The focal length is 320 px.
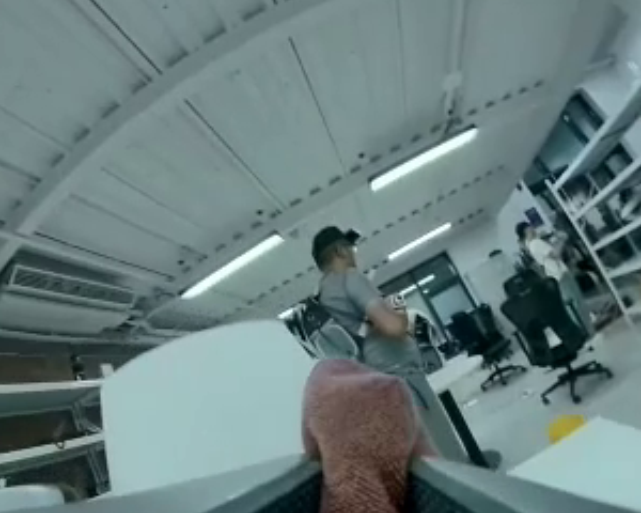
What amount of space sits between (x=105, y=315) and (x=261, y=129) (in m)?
2.494

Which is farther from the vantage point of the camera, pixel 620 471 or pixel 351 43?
pixel 351 43

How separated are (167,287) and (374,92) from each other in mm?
3017

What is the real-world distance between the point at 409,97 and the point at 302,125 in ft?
3.279

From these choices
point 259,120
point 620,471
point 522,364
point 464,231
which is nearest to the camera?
point 620,471

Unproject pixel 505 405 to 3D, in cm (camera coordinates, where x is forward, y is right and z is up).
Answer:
(273.7, 187.1, -149.4)

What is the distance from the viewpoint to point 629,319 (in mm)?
2591

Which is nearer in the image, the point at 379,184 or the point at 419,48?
the point at 419,48

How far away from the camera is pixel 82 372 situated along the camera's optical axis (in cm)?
236.8

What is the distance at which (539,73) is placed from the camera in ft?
9.552

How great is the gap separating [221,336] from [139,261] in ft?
11.455

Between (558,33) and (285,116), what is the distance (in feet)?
9.103

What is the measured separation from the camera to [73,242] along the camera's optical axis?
251.3 cm

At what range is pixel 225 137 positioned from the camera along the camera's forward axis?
238.1 centimetres

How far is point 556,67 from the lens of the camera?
9.278 feet

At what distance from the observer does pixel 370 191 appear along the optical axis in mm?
3927

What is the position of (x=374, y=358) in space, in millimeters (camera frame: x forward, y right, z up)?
(1239, 215, -407)

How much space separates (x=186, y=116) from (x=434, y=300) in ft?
13.101

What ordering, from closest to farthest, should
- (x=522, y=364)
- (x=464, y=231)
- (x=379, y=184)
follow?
(x=379, y=184) < (x=522, y=364) < (x=464, y=231)

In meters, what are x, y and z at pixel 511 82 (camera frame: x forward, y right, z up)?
(2.937, 1.964, 1.927)

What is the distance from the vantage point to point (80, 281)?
2.734 metres

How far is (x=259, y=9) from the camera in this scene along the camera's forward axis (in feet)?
5.217

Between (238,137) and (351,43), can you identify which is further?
(238,137)
